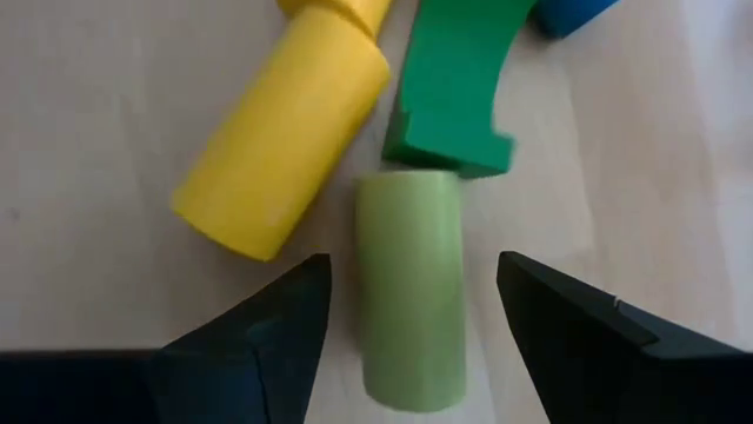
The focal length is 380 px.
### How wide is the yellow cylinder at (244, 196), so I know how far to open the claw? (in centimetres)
2.8cm

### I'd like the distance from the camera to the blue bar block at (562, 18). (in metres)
0.111m

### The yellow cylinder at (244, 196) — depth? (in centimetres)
8.9cm

